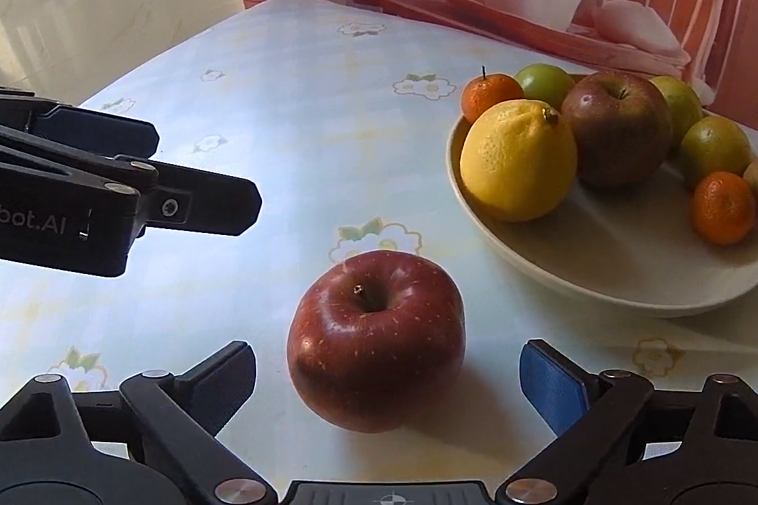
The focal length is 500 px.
Teleop here, how wide is the lemon seen at <518, 152> so I can set the jaws (centimetres)? Return JSON. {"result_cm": 5.5}
Between the red apple seen at <378, 331> and the orange seen at <724, 202>, which is at greater depth? Return JSON. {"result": "orange"}
Would you mind estimating how wide the red apple seen at <378, 331> is (centimetres)? Return JSON. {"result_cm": 5.8}
How far into the scene is the lemon seen at <518, 152>, counting from the camera (centimetres)? Return JSON. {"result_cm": 20.6}
I need the actual distance from the red apple seen at <378, 331> to the lemon seen at <518, 152>, not the on-screen one. (Unit: centimetres) Return JSON. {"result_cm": 10.5}
How far off is the fruit bowl from whoever took this picture (centimetres)? Return JSON. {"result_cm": 22.8}
